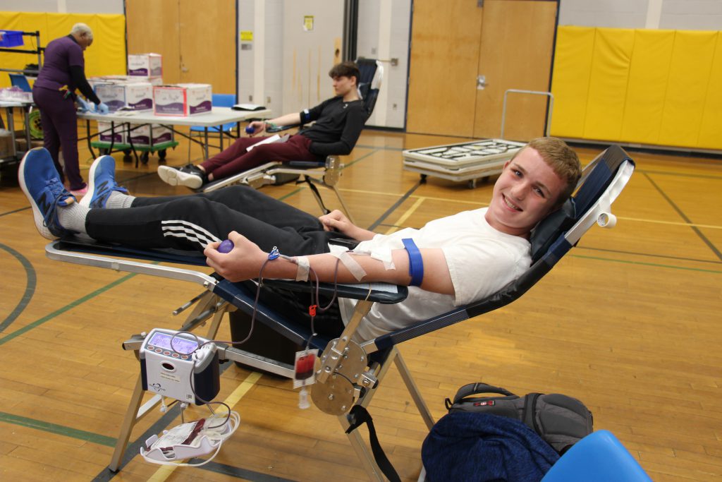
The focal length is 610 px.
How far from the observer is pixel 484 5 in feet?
30.2

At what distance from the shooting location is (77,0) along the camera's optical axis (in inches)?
428

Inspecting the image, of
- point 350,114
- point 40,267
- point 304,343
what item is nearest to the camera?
point 304,343

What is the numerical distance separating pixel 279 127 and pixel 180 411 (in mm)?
3357

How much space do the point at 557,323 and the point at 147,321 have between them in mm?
1956

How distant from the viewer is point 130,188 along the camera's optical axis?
215 inches

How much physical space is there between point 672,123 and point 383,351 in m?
8.56

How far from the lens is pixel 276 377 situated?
7.91 ft

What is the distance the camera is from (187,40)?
10508mm

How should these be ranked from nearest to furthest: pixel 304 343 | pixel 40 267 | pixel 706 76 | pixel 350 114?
pixel 304 343
pixel 40 267
pixel 350 114
pixel 706 76

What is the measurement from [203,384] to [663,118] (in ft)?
29.4

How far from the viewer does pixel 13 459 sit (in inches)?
72.3

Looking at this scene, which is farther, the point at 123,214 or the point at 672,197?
the point at 672,197

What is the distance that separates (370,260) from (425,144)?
760 cm

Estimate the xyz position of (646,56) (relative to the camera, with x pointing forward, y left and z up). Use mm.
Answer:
(8711, -4078, 2625)

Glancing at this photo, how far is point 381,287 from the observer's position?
154 centimetres

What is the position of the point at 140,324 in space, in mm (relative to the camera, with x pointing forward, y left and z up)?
(2760, 996, -376)

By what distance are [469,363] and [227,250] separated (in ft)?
4.61

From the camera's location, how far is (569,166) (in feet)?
5.46

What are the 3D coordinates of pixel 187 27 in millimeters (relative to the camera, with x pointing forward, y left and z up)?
(10461, 2965, 3647)

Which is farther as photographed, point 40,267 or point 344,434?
point 40,267

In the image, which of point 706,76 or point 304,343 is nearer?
point 304,343

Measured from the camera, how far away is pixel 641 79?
8797mm
